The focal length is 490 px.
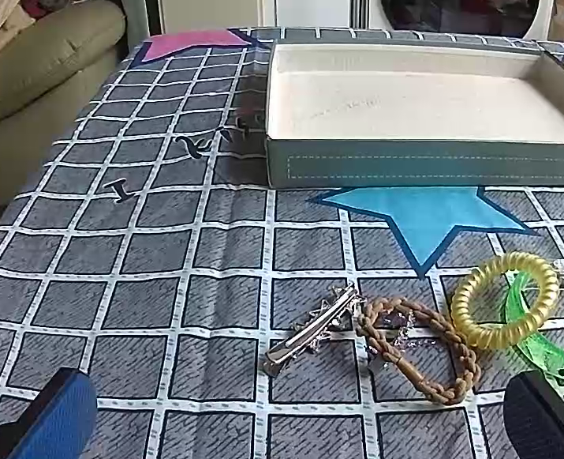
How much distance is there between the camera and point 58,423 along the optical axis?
0.087m

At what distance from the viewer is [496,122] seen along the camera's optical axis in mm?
376

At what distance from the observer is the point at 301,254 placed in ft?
0.862

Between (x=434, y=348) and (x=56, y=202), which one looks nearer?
(x=434, y=348)

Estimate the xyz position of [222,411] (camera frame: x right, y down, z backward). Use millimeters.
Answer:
(-25, 74, -188)

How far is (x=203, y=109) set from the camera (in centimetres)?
41.3

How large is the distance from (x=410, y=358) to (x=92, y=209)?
0.222m

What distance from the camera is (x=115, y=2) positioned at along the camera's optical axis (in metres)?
1.164

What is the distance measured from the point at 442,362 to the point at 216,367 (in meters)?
0.100

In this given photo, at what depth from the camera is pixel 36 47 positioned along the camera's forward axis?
899 mm

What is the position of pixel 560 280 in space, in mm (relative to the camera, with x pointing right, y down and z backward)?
(149, 27, -230)

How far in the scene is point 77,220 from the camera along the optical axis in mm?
301

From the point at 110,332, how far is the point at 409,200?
192 millimetres

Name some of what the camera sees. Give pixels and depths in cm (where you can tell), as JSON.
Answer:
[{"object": "silver clip", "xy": [312, 329], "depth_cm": 21.4}, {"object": "empty grey-green tray", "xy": [450, 167], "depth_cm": 29.8}, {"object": "brown braided bracelet", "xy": [419, 352]}, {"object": "yellow coil tie", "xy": [506, 313]}]

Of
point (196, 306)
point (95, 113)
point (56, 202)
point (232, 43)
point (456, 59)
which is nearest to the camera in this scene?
point (196, 306)

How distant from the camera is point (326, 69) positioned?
0.467m

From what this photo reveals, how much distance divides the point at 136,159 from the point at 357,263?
19.7 centimetres

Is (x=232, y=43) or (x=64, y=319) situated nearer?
(x=64, y=319)
